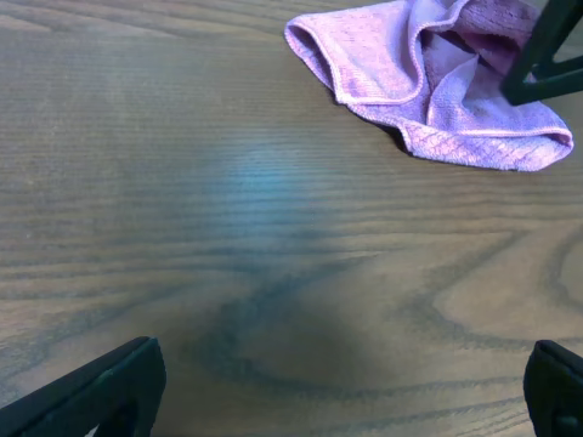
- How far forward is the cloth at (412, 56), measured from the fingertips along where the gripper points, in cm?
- 24.9 centimeters in the pointing direction.
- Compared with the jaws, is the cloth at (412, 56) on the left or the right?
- For the cloth at (412, 56), it's right.
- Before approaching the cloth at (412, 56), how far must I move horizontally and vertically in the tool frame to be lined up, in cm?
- Move 5.4 centimeters right and 5.2 centimeters up.
